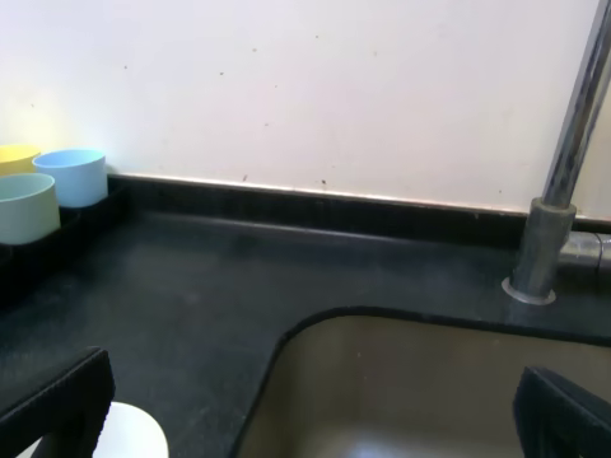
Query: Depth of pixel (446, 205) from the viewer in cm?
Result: 48.9
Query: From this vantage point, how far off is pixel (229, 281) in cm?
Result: 42.8
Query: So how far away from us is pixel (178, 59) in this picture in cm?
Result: 48.4
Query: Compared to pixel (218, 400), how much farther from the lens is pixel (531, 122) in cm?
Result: 14.5
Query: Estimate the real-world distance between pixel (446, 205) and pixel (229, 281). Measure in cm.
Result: 26.4
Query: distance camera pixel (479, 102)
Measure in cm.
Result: 43.9
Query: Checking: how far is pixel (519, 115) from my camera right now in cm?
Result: 43.7
